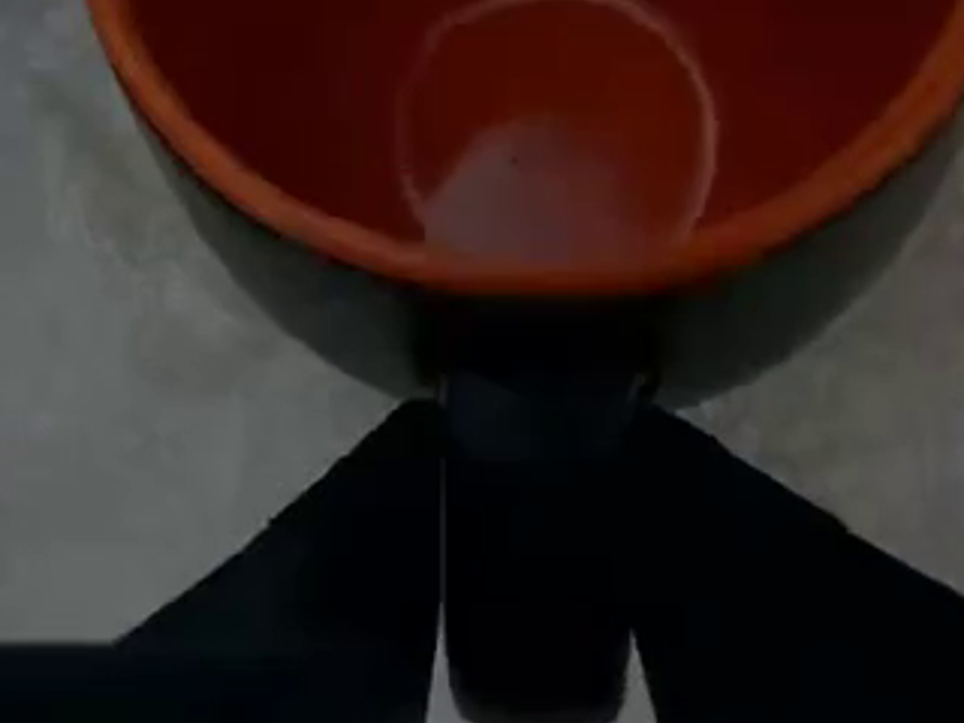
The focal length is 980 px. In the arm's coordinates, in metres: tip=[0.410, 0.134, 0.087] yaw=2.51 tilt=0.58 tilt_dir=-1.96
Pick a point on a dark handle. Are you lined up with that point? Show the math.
Dark handle: pixel (537, 531)
Where the gripper would land: (523, 446)
Offset right in the image ≈ 0.003 m
Offset up in the image ≈ -0.008 m
Image right, in the arm's axes = (cos(yaw), sin(yaw)) = (cos(2.51), sin(2.51)) = (-0.807, 0.590)
Image up, in the arm's axes = (-sin(yaw), cos(yaw)) = (-0.590, -0.807)
Move = offset right · image right + offset up · image up = 0.003 · (-0.807, 0.590) + (-0.008) · (-0.590, -0.807) = (0.002, 0.008) m
Goal = tip + move = (0.410, 0.134) + (0.002, 0.008) = (0.412, 0.142) m
Length of the move = √(0.002² + 0.008²) = 0.008 m
Lined up (within 0.02 m)? 0.008 < 0.02, so yes
